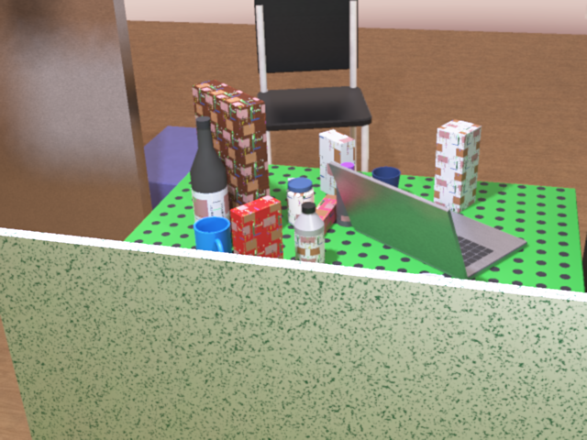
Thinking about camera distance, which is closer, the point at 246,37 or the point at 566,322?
the point at 566,322

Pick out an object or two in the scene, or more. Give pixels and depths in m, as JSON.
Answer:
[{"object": "box", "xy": [457, 165], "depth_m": 1.779}, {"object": "laptop", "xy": [422, 226], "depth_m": 1.532}]

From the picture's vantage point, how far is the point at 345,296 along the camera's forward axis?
115.0 centimetres

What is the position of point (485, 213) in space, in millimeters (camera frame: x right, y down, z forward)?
(450, -16, 1822)

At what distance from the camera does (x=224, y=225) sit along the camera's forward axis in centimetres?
162.8

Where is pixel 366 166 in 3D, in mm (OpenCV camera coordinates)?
(286, -210, 3053)

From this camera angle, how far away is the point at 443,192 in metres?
1.835

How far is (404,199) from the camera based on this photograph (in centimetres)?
151.2

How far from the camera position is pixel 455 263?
5.035ft

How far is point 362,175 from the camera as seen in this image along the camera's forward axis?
157.6cm

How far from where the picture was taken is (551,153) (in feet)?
12.320

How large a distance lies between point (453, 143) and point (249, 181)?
477 mm

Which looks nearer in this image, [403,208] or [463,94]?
[403,208]

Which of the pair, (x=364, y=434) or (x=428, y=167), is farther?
(x=428, y=167)

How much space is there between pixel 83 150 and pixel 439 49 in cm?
360.3

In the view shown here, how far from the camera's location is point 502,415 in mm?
1172

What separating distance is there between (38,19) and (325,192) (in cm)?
98.4

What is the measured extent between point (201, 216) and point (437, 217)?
1.650 feet
